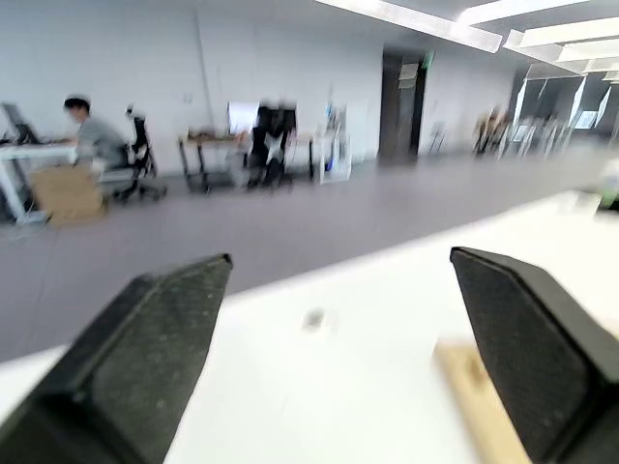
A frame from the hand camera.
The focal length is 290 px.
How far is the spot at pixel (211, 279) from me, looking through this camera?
87 millimeters.
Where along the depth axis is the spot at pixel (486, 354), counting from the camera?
80 millimeters.
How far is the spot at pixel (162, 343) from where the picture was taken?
63 millimeters.
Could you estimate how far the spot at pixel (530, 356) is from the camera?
62 millimeters.
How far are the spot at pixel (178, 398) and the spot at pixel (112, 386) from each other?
21 millimeters.
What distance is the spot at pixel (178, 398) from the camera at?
68 millimeters.
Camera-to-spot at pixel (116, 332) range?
53 millimeters.
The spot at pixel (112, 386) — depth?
50 millimeters.
